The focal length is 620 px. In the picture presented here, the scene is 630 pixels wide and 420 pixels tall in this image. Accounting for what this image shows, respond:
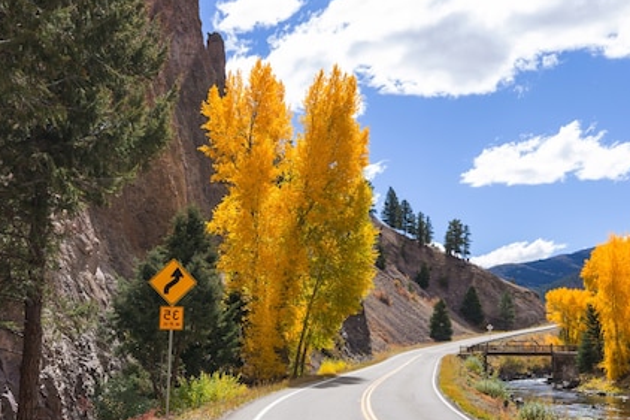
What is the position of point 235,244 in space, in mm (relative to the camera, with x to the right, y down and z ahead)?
(-3292, 1435, 25615)

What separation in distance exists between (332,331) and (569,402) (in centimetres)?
2177

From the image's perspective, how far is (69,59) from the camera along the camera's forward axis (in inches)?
360

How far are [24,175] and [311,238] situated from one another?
17.3 metres

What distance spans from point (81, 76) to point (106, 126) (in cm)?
91

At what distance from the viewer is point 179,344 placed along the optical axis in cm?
2176

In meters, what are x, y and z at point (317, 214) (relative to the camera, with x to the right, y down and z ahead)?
(0.10, 0.21, 26.84)

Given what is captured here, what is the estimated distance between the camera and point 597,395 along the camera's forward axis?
160 ft

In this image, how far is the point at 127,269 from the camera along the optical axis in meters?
28.8

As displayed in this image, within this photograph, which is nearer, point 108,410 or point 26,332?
point 26,332

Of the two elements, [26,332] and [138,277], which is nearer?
[26,332]

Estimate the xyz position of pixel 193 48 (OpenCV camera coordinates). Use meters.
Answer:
(-10.28, -13.61, 53.34)

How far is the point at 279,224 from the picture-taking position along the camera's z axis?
26.5 metres

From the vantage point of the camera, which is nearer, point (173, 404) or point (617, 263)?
point (173, 404)

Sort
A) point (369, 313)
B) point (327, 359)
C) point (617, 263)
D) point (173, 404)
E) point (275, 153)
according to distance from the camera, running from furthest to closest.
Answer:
point (369, 313), point (617, 263), point (327, 359), point (275, 153), point (173, 404)

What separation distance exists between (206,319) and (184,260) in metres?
2.65

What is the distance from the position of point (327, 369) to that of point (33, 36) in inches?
1117

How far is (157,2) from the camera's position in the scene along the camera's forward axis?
161 feet

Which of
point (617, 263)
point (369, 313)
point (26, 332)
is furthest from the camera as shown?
point (369, 313)

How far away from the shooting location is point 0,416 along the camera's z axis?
15.3 metres

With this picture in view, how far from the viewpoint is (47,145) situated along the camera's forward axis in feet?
35.4

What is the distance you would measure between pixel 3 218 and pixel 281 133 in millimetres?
17892

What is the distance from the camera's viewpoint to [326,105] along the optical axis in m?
27.1
